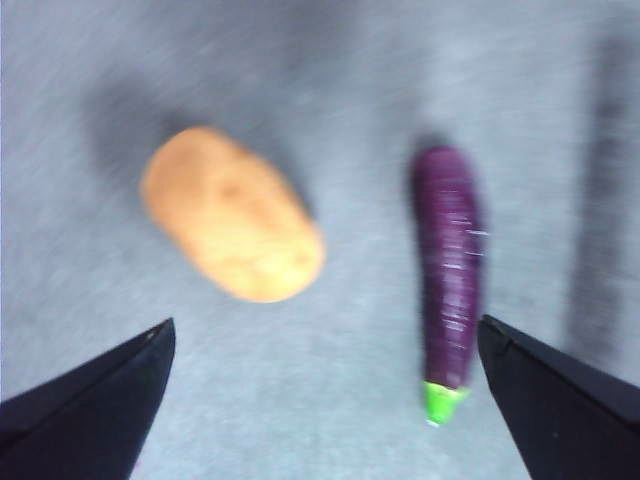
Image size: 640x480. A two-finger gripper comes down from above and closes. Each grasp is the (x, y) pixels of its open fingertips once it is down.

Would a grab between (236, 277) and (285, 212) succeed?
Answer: No

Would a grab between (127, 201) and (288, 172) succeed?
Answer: Yes

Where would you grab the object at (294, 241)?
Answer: [[173, 275], [287, 170]]

